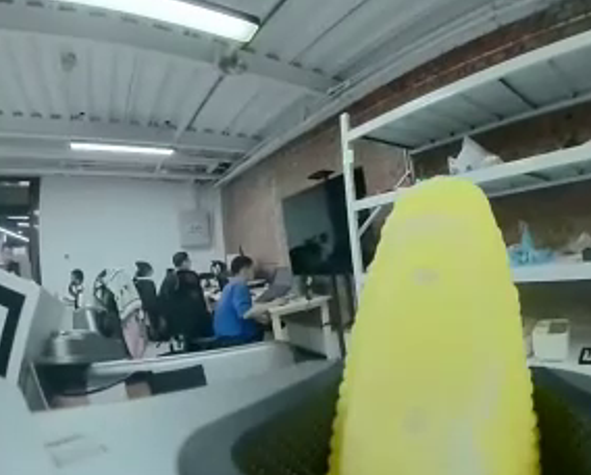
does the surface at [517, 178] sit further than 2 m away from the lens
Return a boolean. false
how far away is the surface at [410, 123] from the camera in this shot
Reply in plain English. It's about 1.54 m away.
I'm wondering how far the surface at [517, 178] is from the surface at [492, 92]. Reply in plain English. That's roughly 0.42 m.
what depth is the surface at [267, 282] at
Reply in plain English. Close to 4.09 m.
